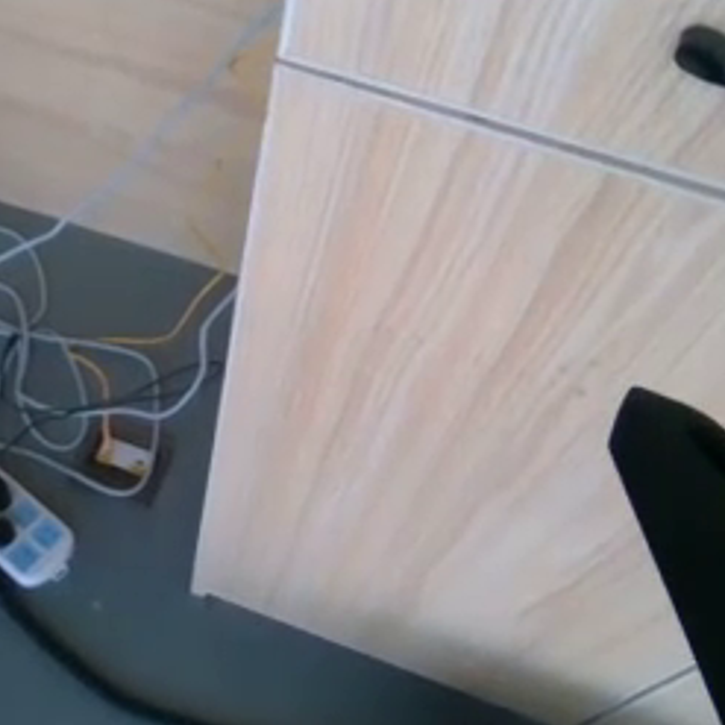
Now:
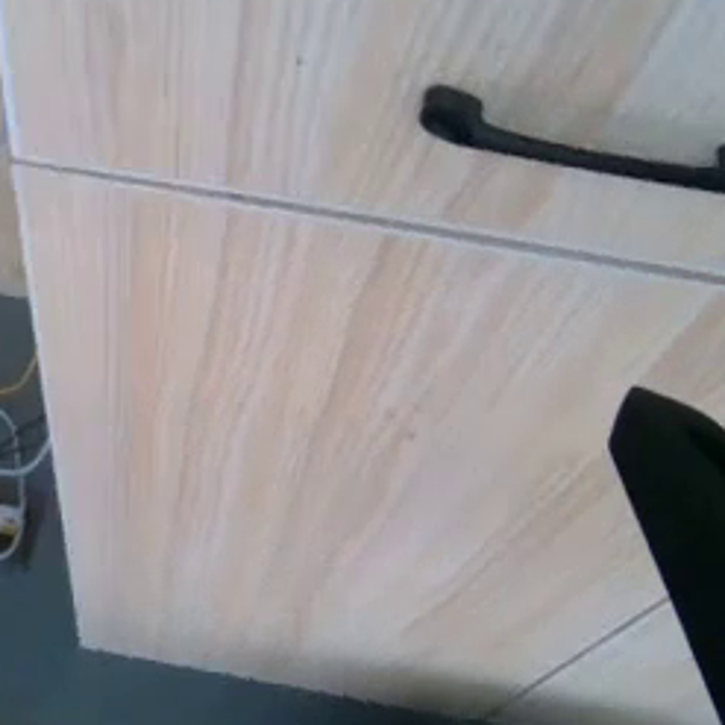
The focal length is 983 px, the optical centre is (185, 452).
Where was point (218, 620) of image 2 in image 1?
[335, 575]
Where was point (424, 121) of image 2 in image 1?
[678, 57]
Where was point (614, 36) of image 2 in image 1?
out of view
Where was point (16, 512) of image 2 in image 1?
[147, 454]
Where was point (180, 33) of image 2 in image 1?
out of view
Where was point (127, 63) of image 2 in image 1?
out of view
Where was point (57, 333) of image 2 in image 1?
[267, 241]
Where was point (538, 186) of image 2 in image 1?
out of view
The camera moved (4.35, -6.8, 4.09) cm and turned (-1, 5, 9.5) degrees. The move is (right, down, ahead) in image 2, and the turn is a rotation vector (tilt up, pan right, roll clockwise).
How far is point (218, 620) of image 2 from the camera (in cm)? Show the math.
In image 1: (335, 575)
Lens distortion: small
Corrected for the turn = (335, 575) rotated by (1, -5, -9.5) degrees = (265, 537)
Parallax in y = 537 - 620 = -83 px
Pixels from centre = 537 - 452 = 85 px
Depth = (focal length * move down - pixels from centre * move ahead) / parallax = (983 * (-6.8) - 85 * 4.09) / (-83) = (-6684.4 - 347.65) / (-83) = -7032.05 / (-83) = 84.7 cm
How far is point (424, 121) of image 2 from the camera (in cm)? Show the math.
In image 1: (678, 57)
Lens distortion: small
Corrected for the turn = (678, 57) rotated by (1, -5, -9.5) degrees = (508, -16)
Parallax in y = -16 - 121 = -137 px
Pixels from centre = -16 - 452 = -468 px
Depth = (focal length * move down - pixels from centre * move ahead) / parallax = (983 * (-6.8) - (-468) * 4.09) / (-137) = (-6684.4 - (-1914.12)) / (-137) = -4770.28 / (-137) = 34.8 cm
